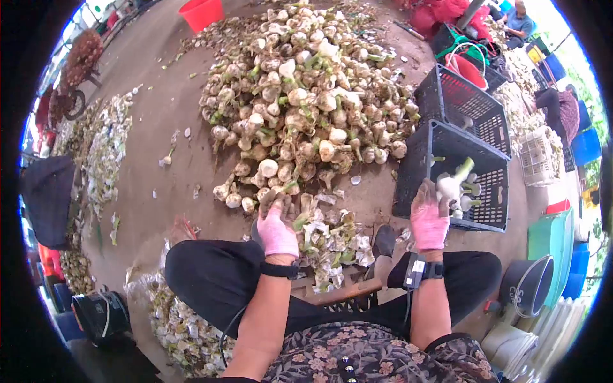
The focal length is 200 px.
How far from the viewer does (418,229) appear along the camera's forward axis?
14.52 inches

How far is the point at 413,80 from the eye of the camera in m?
0.781

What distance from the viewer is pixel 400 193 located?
673mm

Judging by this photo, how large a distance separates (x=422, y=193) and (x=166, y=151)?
0.997m

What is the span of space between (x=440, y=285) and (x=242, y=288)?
0.381 metres

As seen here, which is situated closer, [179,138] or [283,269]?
[283,269]

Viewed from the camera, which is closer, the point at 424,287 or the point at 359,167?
the point at 424,287

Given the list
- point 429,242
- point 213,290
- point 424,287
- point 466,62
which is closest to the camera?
point 213,290

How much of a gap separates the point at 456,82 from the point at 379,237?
73.3 centimetres

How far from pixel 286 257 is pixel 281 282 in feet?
0.150

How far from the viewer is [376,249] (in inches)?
24.21

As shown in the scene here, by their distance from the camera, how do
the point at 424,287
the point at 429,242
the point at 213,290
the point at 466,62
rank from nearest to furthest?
the point at 213,290
the point at 424,287
the point at 429,242
the point at 466,62

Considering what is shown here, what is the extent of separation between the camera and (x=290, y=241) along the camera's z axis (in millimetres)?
345

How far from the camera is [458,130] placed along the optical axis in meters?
0.502

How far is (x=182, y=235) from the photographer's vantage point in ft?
2.051

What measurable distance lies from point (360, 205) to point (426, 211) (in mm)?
301

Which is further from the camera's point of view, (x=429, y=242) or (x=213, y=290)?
(x=429, y=242)

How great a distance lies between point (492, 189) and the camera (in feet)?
1.877

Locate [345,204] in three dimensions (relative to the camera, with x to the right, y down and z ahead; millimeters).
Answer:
(99, 54, 687)

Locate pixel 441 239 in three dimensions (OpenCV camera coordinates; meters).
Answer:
(0.257, 0.107, 0.340)

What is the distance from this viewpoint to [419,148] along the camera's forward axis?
0.566 meters

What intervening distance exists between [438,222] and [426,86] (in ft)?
2.039

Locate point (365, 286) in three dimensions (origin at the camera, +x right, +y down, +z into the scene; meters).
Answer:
(0.126, 0.259, 0.465)
